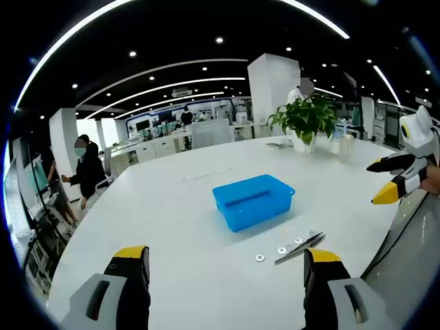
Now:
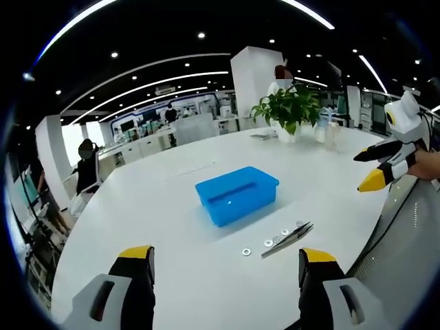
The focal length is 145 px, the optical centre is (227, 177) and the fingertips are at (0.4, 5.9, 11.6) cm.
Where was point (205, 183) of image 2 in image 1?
[222, 188]
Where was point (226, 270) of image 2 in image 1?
[239, 275]
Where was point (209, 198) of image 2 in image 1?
[226, 203]
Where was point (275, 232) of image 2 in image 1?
[289, 240]
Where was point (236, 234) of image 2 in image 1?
[250, 239]
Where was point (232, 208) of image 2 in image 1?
[248, 214]
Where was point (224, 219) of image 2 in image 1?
[239, 225]
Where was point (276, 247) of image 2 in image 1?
[289, 255]
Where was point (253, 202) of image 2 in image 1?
[268, 209]
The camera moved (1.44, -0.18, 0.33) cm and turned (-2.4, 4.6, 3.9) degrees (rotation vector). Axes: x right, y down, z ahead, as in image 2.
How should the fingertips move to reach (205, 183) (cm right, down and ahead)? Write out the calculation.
Same point in image 1: (222, 188)
Lens distortion: small
Without the rotation = (222, 188) rotated by (2.4, -4.6, -3.9) degrees = (211, 183)
Shift in x = 211 - 205 = 6 px, too small to triangulate
Estimated depth ≈ 36.3 cm
Right of the camera ≈ -5.7 cm
Down from the camera ≈ 1.5 cm
From the fingertips = (right, down, depth) - fingertips = (-5.7, 1.5, 36.3) - (0.4, 5.9, 11.6) = (-6.1, -4.4, 24.7) cm
Would closing now pinch that exact spot? no
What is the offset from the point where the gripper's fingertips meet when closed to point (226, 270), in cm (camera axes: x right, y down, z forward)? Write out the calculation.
Same point in image 1: (239, 275)
Lens distortion: too large to triangulate
Estimated depth ≈ 20.1 cm
Right of the camera ≈ -0.2 cm
Down from the camera ≈ 15.0 cm
From the fingertips = (right, down, depth) - fingertips = (-0.2, 15.0, 20.1) - (0.4, 5.9, 11.6) = (-0.6, 9.1, 8.5) cm
Would closing now pinch that exact spot? no
